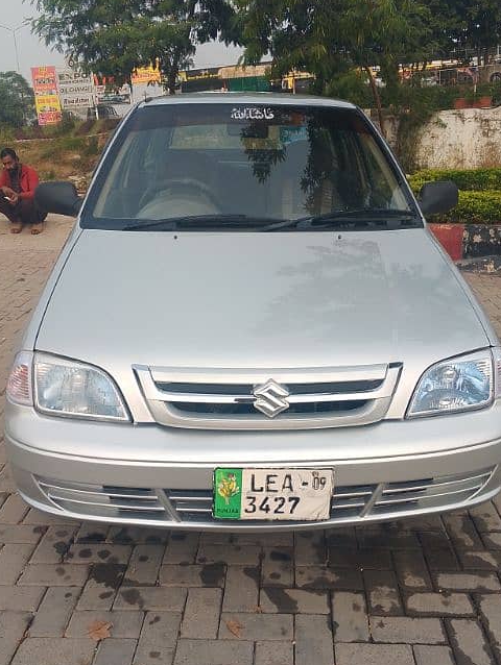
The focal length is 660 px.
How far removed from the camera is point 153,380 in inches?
82.1

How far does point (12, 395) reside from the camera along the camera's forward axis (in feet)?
7.45

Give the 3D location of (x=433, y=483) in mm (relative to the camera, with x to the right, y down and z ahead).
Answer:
(596, 491, 2126)

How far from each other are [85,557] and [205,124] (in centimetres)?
223

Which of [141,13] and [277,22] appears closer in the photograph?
[277,22]

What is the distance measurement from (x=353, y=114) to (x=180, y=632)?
287cm

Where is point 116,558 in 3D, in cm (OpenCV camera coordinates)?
(-52, 88, 259)

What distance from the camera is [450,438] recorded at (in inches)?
82.1

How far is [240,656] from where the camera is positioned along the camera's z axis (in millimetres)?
2109

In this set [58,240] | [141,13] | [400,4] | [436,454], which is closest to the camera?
[436,454]

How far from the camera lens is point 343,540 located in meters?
2.65

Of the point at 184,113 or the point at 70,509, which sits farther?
the point at 184,113

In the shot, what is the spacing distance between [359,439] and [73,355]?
38.0 inches

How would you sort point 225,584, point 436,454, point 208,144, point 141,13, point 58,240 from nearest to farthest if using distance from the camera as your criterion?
point 436,454 → point 225,584 → point 208,144 → point 58,240 → point 141,13

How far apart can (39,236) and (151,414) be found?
768 cm

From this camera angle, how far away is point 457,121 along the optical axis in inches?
748

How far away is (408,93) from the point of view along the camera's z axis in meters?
16.6

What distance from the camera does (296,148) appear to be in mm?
3490

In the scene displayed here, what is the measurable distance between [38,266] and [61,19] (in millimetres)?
12771

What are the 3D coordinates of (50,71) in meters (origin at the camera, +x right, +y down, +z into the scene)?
(-10.20, -13.35, 34.05)

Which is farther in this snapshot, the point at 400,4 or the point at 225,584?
the point at 400,4

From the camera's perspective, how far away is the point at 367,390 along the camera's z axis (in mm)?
2081

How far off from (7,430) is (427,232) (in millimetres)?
2000
